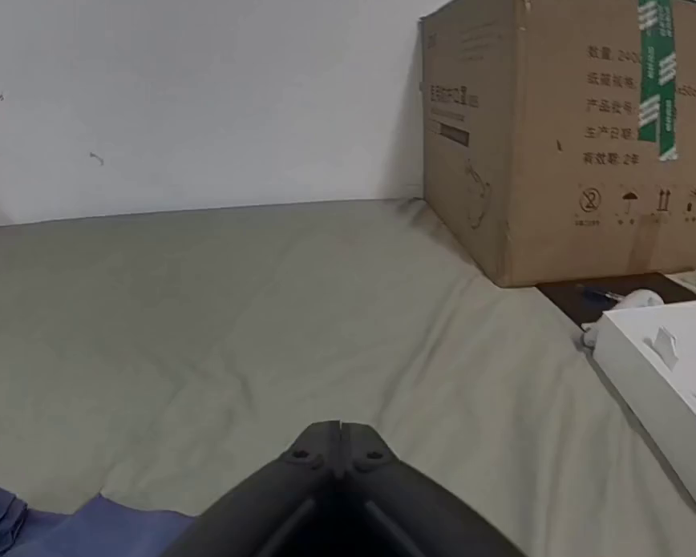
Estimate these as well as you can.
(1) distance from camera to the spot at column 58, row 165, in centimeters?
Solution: 114.1
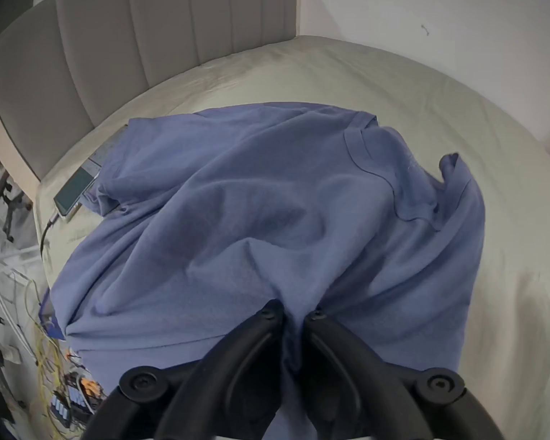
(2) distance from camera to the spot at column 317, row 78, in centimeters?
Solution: 30.9
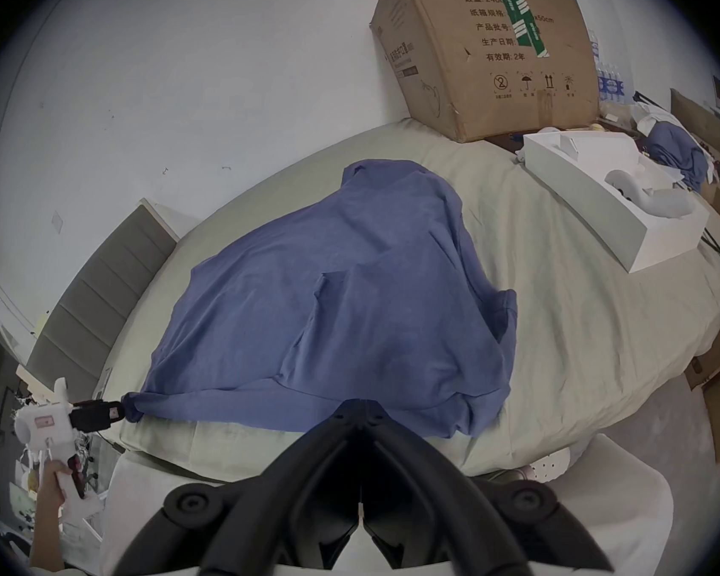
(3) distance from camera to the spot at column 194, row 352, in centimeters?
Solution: 32.7
